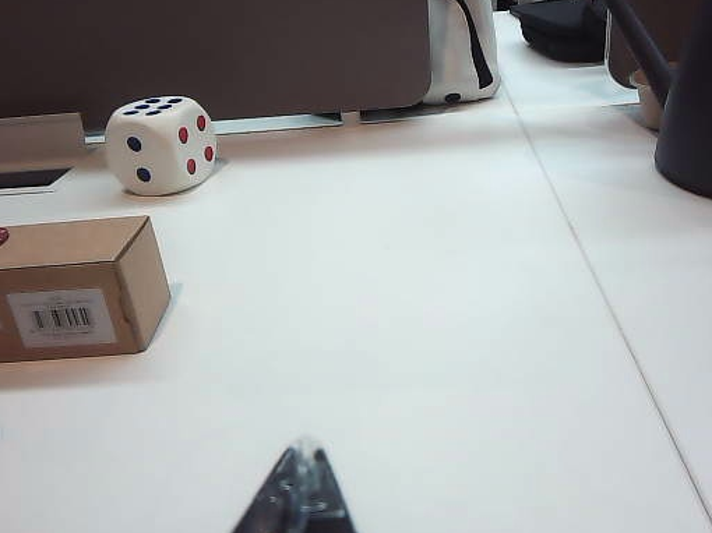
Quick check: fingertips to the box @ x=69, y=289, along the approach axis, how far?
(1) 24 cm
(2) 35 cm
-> (1) 24 cm
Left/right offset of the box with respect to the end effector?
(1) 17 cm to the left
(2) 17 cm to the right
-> (1) 17 cm to the left
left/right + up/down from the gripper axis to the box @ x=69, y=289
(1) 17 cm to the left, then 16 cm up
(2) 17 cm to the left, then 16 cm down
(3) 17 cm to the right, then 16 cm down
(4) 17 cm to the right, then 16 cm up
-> (2) 17 cm to the left, then 16 cm down
